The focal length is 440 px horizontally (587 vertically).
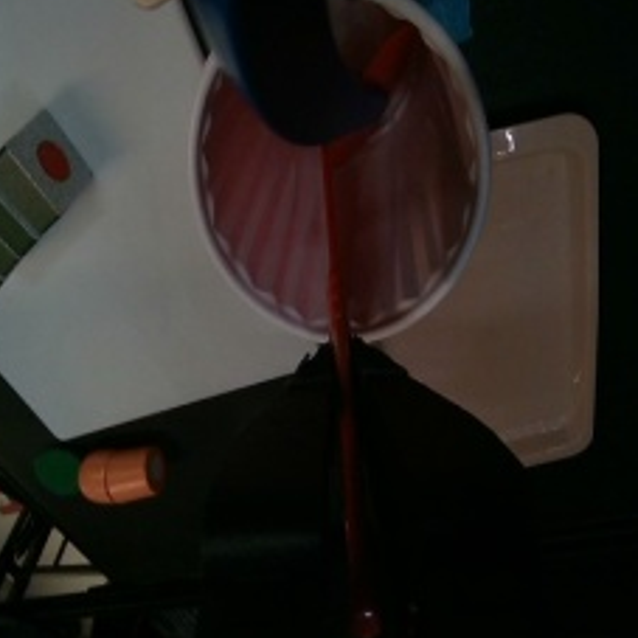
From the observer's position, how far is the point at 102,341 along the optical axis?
36.0 cm

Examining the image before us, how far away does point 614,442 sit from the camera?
0.365 metres

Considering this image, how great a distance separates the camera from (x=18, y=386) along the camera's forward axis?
39.7 centimetres

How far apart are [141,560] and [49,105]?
1.387 feet

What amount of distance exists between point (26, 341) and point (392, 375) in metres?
0.368

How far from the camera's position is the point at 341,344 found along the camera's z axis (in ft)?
0.411

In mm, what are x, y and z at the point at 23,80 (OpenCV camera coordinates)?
(-176, -107, 259)

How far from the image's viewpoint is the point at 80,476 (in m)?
0.414

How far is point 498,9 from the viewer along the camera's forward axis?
0.221m

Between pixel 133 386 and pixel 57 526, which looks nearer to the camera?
pixel 133 386

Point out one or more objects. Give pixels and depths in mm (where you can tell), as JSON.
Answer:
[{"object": "red cup", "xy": [341, 167]}, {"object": "blue knife", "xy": [285, 43]}, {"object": "pink plate", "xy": [541, 268], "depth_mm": 291}, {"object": "red knife", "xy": [333, 296]}]

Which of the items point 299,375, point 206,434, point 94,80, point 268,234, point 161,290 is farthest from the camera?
point 206,434

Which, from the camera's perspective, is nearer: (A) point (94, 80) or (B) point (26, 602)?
(A) point (94, 80)

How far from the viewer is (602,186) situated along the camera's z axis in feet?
0.857

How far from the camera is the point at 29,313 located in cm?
35.1

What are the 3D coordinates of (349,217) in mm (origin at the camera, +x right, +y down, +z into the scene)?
(16, -40, 230)

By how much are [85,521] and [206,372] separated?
26.2 cm

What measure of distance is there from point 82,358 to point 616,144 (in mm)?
404
